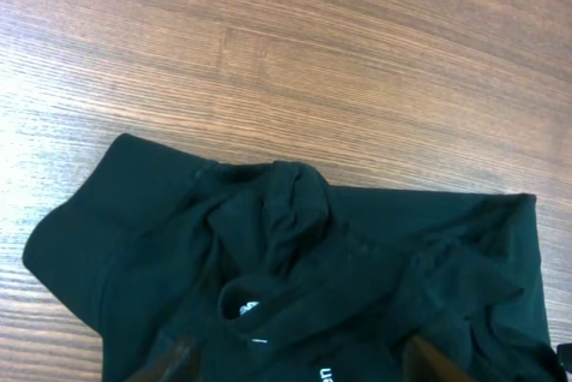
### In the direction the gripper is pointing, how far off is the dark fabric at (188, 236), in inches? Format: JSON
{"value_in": 6.4}

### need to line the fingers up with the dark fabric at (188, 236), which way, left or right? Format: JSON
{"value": "left"}

